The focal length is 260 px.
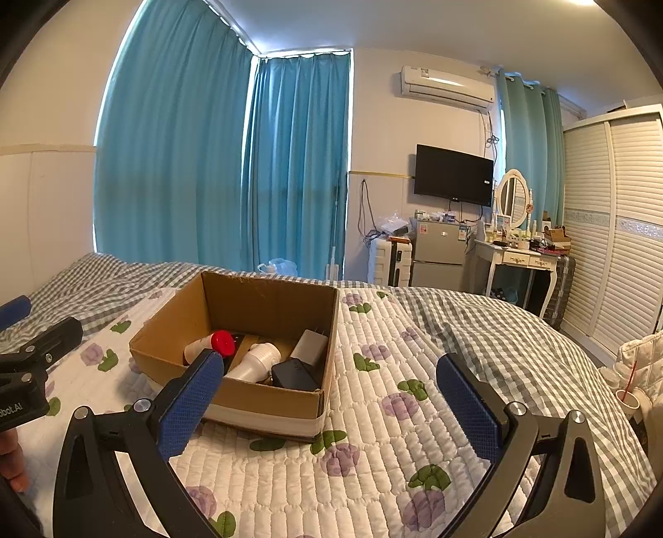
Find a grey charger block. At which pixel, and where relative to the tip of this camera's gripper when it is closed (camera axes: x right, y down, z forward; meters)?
[309,344], offset (-0.034, 0.057, 0.226)

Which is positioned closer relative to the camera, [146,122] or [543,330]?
[543,330]

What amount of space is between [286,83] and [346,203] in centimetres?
137.3

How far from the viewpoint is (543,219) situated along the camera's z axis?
1731 millimetres

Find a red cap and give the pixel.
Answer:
(223, 343)

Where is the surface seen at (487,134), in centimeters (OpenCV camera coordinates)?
(141.8, -131.5, 174.8)

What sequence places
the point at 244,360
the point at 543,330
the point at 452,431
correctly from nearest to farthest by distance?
1. the point at 452,431
2. the point at 244,360
3. the point at 543,330

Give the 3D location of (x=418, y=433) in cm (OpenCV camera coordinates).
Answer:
(8.9, 16.1, 21.8)

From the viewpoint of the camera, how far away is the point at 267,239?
90.77 inches

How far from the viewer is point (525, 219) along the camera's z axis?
1778 millimetres

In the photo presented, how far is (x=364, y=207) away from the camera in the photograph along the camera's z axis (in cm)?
209.1

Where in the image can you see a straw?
(632, 374)

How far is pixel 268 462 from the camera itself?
0.704ft

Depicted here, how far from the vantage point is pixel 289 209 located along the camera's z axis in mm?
2212

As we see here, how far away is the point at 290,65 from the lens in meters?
1.837

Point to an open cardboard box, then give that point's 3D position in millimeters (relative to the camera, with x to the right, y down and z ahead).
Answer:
(166,323), at (-212, 58, 274)

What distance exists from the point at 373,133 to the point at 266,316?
205.7 centimetres

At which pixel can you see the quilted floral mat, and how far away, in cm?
(373, 414), 26.4 cm

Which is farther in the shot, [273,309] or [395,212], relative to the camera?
[395,212]

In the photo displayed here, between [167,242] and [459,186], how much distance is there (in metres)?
2.183

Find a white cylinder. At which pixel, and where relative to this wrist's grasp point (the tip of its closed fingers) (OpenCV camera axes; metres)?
[257, 362], offset (-0.096, 0.071, 0.174)

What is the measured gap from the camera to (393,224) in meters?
1.791

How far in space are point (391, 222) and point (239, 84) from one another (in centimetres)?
177.4
